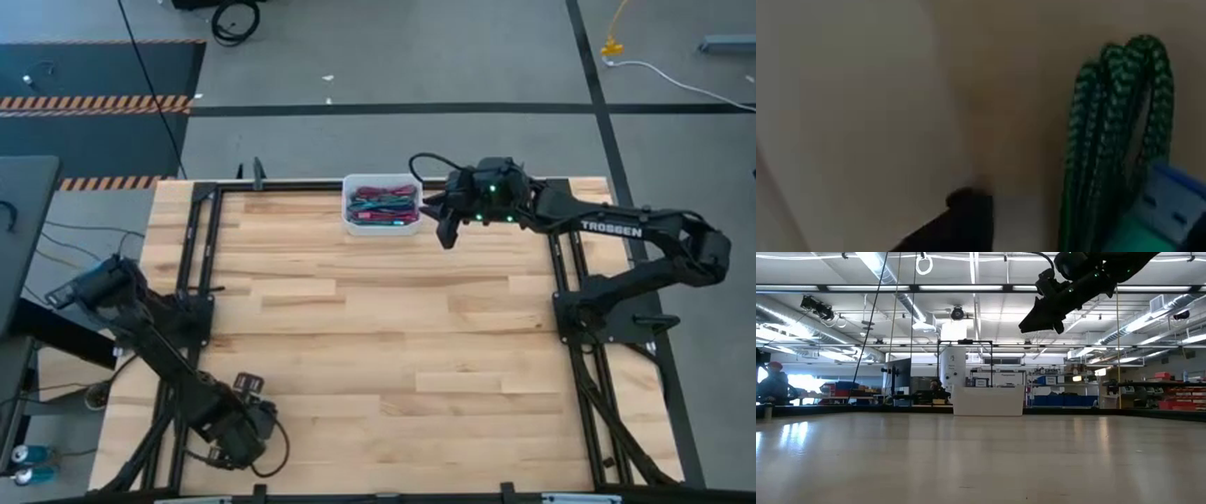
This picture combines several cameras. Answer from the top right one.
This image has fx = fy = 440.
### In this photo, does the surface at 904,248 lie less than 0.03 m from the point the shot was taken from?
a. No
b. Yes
a

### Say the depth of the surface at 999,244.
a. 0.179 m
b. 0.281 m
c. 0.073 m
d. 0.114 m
d

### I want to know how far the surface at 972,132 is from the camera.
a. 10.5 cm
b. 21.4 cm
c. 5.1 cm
a

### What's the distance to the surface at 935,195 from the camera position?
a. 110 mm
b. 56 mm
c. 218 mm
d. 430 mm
a

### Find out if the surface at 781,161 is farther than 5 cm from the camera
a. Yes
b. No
a

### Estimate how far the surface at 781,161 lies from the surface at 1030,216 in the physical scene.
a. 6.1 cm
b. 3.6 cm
a

